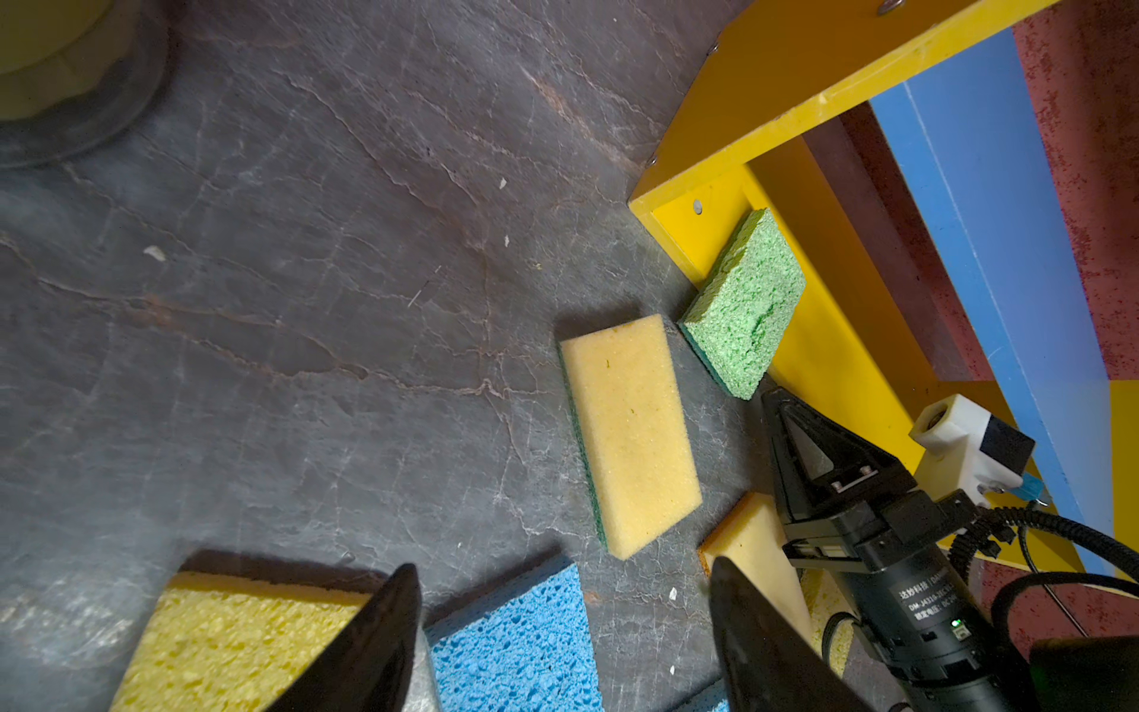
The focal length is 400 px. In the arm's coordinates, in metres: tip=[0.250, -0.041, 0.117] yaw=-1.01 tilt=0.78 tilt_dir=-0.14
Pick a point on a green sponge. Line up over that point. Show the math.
Green sponge: at (733, 324)
Where the gripper would land: (432, 493)
Error right in the image ≈ 0.190 m
Error up in the image ≈ 0.086 m
Image right, in the arm's axes = (cos(yaw), sin(yaw)) = (cos(-1.01), sin(-1.01)) = (0.532, -0.847)
Image up, in the arm's axes = (-sin(yaw), cos(yaw)) = (0.847, 0.532)
Move = error right * image right + error up * image up = 0.190 * (0.532, -0.847) + 0.086 * (0.847, 0.532) = (0.174, -0.115) m
New position = tip + move = (0.250, -0.041) + (0.174, -0.115) = (0.424, -0.156) m
Length of the move = sqrt(0.174^2 + (-0.115)^2) = 0.209 m
Lined up to begin with (within 0.02 m)? 0.209 >= 0.02, so no
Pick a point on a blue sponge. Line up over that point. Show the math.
Blue sponge: at (512, 648)
Where the gripper would land: (432, 493)
Error right in the image ≈ 0.034 m
Error up in the image ≈ -0.068 m
Image right, in the arm's axes = (cos(yaw), sin(yaw)) = (cos(-1.01), sin(-1.01)) = (0.532, -0.847)
Image up, in the arm's axes = (-sin(yaw), cos(yaw)) = (0.847, 0.532)
Move = error right * image right + error up * image up = 0.034 * (0.532, -0.847) + (-0.068) * (0.847, 0.532) = (-0.040, -0.065) m
New position = tip + move = (0.250, -0.041) + (-0.040, -0.065) = (0.210, -0.106) m
Length of the move = sqrt((-0.040)^2 + (-0.065)^2) = 0.076 m
Lined up to begin with (within 0.02 m)? 0.076 >= 0.02, so no
